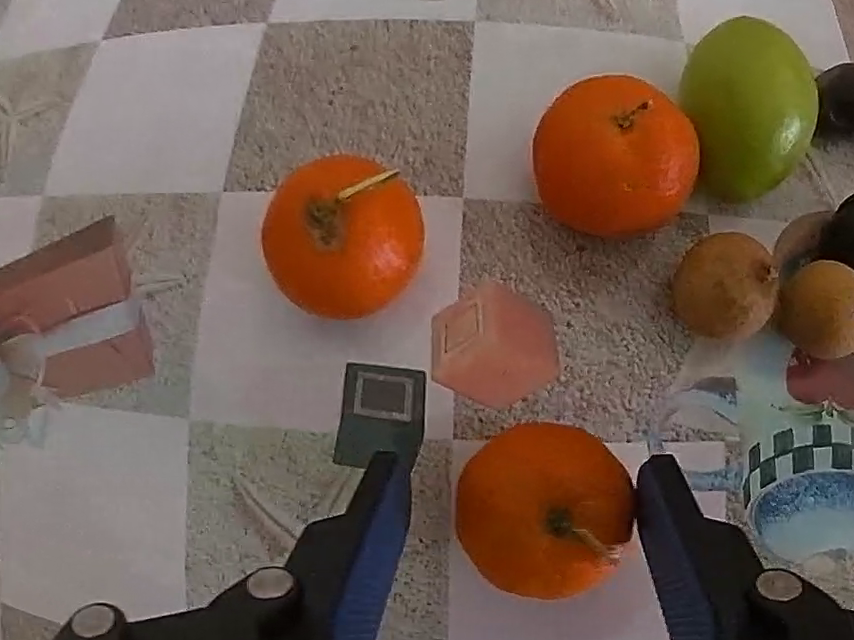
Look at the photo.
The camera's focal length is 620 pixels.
Q1. If the arm was aimed at the green mango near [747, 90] but stopped at the orange near [614, 144], on which side of its target did it miss, left or right?
1: right
2: left
A1. 2

Q2. If the picture were rotated 90 degrees clockwise, would the green mango appear above or below the orange near [614, 144]?
1: above
2: below
A2. 2

